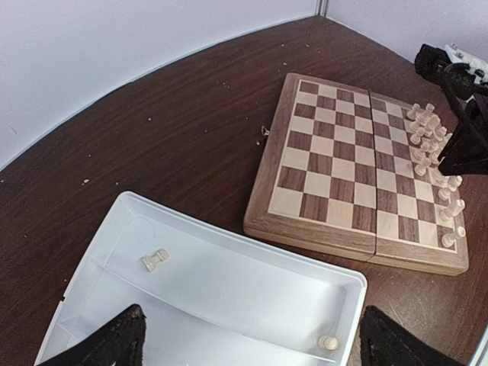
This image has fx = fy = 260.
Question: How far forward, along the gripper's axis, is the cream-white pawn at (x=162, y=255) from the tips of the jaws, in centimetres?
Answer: 14.1 centimetres.

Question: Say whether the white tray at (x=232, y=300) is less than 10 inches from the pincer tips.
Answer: Yes.

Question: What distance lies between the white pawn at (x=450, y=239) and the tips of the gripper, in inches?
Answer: 10.8 inches.

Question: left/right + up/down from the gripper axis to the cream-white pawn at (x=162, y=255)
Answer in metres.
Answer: Left 0.097 metres / down 0.081 metres.

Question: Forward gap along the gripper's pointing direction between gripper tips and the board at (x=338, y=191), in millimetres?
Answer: 194 millimetres.

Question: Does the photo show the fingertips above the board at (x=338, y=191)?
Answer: No.

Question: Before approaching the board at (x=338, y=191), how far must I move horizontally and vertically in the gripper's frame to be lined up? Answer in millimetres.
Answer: Right 96 millimetres / down 30 millimetres.

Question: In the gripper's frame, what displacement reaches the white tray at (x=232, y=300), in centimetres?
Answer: Left 2.0 centimetres / down 11.1 centimetres / forward 11.0 centimetres.

